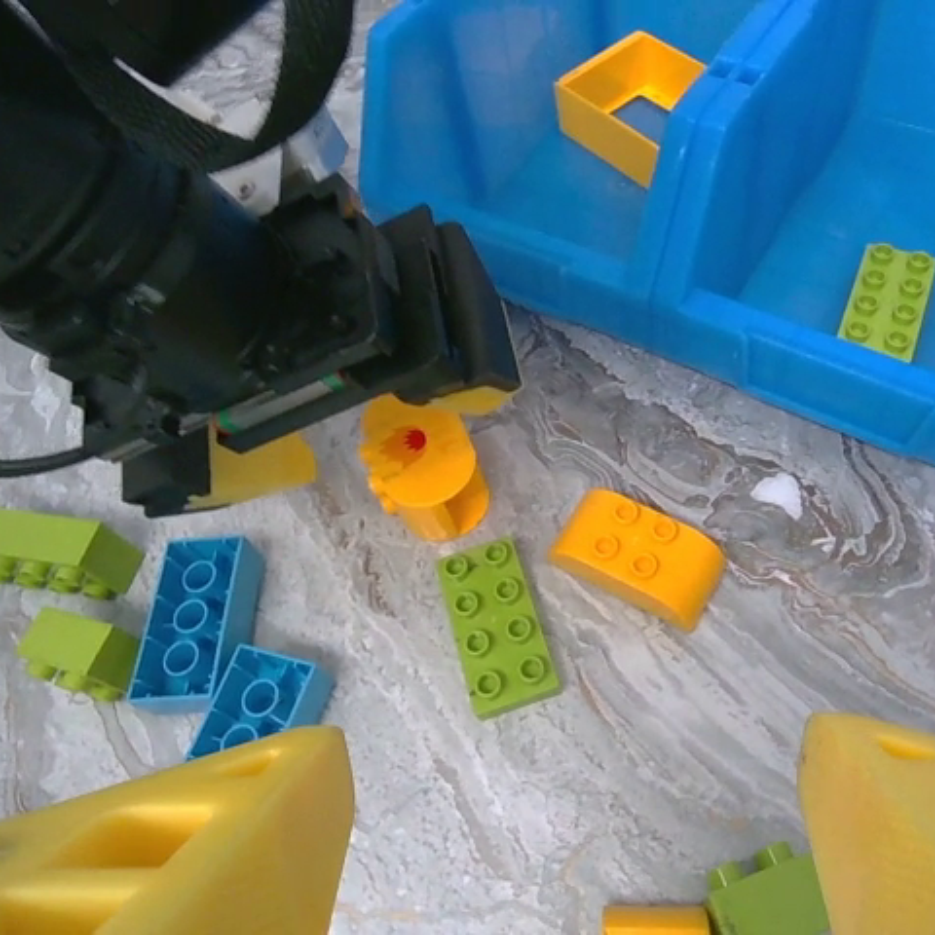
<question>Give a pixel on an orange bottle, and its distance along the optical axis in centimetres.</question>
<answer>I can't tell, because I don't see any orange bottle.</answer>
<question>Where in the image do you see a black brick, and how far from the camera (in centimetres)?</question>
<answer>I can't tell, because I don't see any black brick.</answer>
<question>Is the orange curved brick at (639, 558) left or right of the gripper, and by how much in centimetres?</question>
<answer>Around 2.7 centimetres right.</answer>
